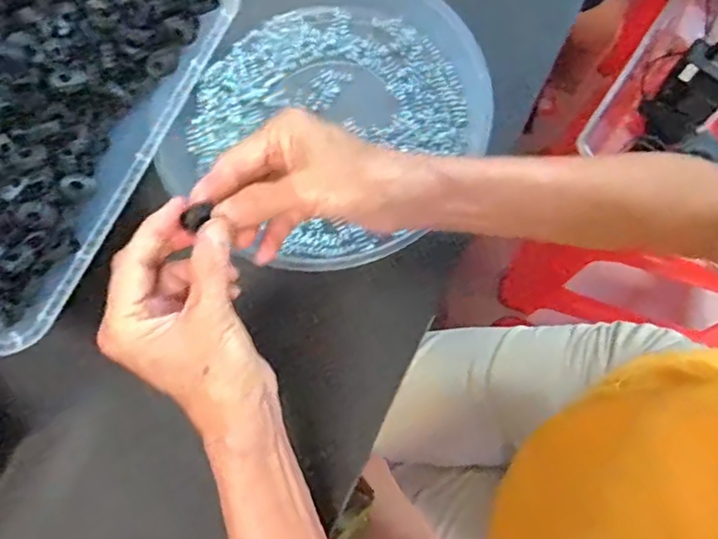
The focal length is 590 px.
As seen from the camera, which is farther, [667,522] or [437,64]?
[437,64]

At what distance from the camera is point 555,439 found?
46.9 centimetres

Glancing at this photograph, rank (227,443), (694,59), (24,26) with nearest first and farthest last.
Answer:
(227,443) < (24,26) < (694,59)

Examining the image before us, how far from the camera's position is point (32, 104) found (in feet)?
1.409

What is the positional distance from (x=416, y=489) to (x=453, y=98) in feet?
1.239

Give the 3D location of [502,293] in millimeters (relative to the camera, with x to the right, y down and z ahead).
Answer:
(287, 47, 1132)

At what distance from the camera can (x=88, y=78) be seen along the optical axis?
43.6cm

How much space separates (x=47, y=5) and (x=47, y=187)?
12.3 cm

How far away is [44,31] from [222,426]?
299mm

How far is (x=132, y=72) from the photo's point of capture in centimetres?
43.9

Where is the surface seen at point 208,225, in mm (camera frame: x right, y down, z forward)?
(-78, -24, 331)

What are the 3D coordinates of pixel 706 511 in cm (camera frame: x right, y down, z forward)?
(15.5, 10.8, 24.8)

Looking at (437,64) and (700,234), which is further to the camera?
(437,64)

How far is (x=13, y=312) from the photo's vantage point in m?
0.410

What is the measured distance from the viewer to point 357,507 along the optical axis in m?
1.036

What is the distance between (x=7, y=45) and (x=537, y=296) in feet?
3.010

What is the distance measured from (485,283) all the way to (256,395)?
0.873 metres

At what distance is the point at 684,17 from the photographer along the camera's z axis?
666mm

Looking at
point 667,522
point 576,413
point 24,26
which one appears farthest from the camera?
point 576,413

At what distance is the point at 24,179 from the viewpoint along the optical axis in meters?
0.425

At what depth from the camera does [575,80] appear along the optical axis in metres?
1.164

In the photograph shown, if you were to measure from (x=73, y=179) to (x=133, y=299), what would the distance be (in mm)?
142
